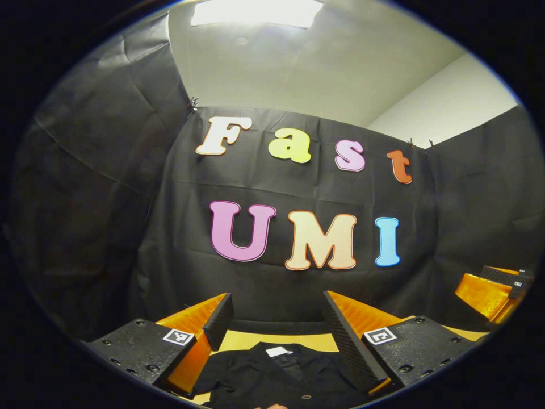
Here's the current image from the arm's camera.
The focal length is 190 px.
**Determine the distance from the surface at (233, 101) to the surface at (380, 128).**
199.1 centimetres.

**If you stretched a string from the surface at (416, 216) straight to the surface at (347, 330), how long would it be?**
99.1 centimetres.

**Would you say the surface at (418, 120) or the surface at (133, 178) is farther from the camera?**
The surface at (418, 120).

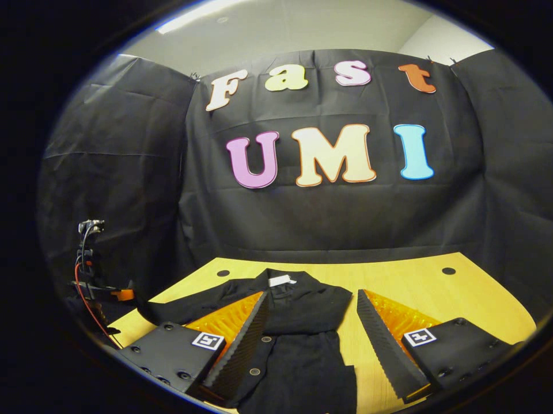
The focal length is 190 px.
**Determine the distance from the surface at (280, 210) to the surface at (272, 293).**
48.5 centimetres.

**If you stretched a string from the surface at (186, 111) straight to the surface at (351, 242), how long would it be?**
129.3 centimetres.

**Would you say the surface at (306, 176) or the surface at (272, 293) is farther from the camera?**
The surface at (306, 176).

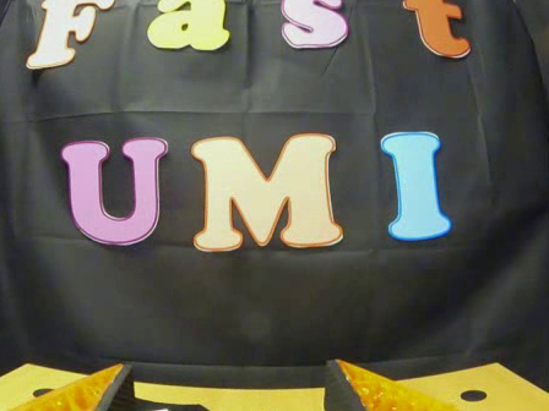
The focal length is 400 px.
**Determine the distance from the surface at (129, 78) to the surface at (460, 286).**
107.4 centimetres.

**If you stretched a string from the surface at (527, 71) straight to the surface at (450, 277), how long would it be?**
75.0 centimetres.

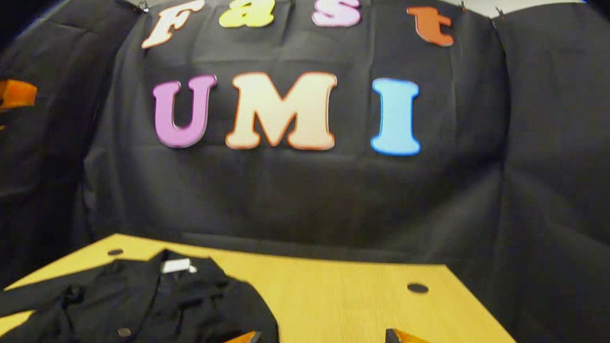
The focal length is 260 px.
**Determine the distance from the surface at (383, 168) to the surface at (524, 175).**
52.3 centimetres.

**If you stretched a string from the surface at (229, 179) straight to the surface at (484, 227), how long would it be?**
94.9 centimetres.

